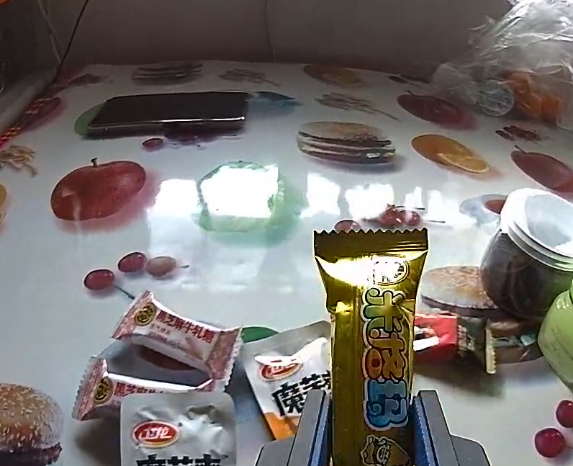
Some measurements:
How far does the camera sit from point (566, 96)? 45.3 cm
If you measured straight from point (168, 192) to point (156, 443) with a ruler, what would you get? 20.7 cm
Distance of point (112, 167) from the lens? 36.3 cm
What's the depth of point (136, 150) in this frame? 38.7 cm
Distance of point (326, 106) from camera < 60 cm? yes
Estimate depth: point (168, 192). 33.8 cm
